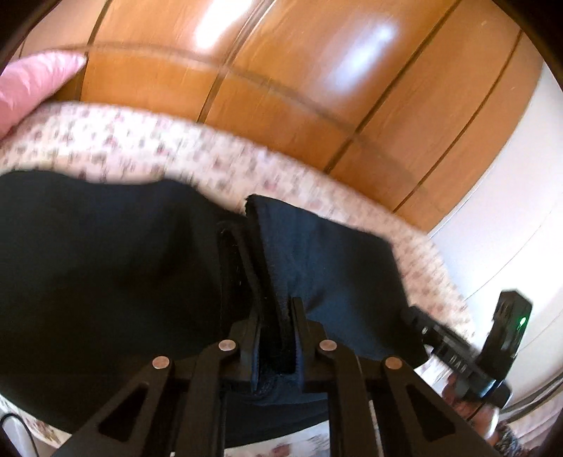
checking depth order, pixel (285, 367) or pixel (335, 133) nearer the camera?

Going with pixel (285, 367).

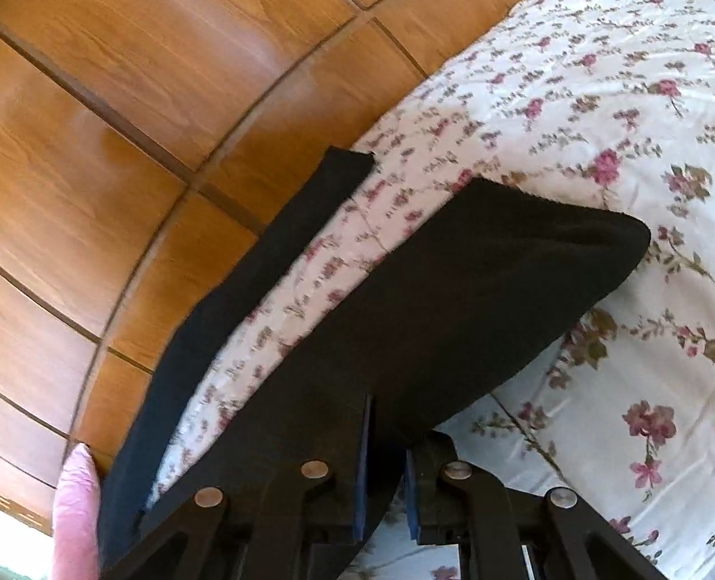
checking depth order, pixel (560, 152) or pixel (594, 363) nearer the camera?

Going with pixel (594, 363).

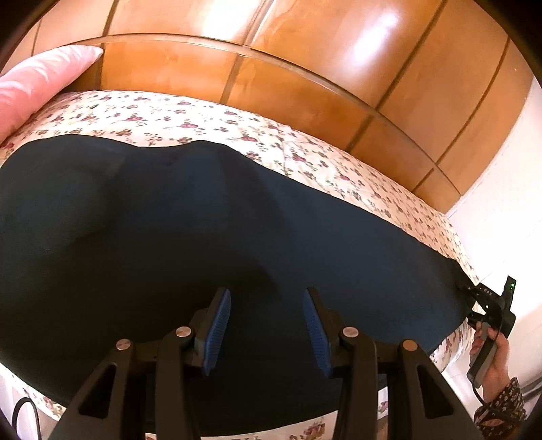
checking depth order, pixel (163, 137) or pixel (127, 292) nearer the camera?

Going with pixel (127, 292).

